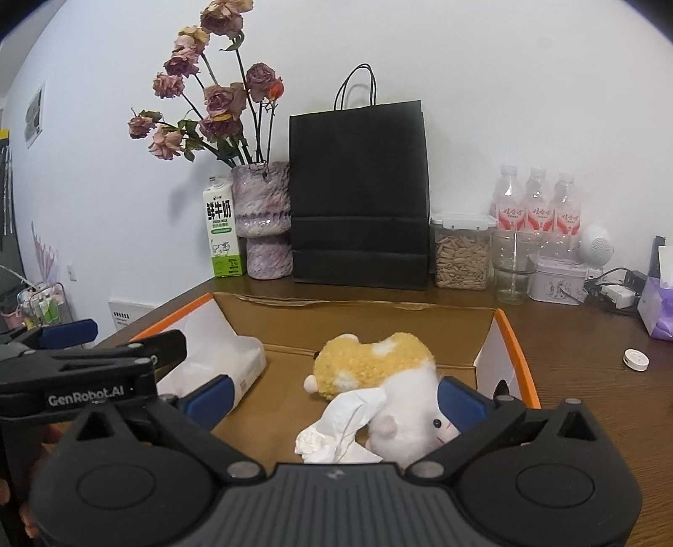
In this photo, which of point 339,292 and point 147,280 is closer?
point 339,292

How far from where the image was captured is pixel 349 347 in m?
0.267

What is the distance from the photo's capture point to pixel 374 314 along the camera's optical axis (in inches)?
12.40

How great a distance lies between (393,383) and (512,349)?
9.6 centimetres

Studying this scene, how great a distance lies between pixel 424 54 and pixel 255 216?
0.485 m

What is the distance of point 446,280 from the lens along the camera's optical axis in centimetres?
53.1

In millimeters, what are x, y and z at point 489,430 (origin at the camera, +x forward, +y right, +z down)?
(69, 39, 32)

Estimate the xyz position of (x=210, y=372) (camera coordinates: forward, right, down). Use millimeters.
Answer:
(260, -114, 61)

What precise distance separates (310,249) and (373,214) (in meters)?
0.139

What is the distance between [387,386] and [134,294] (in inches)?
44.58

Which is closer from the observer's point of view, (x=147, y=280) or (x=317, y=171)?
(x=317, y=171)

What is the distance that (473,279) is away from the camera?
51.4 cm

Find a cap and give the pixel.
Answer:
[636, 358]

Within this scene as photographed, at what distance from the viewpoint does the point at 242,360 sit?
0.942 feet

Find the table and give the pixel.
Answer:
[588, 357]

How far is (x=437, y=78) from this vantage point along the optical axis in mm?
479

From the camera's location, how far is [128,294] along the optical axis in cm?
102.7

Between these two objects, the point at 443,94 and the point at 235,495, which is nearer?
the point at 235,495

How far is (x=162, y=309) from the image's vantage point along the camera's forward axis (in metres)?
0.530
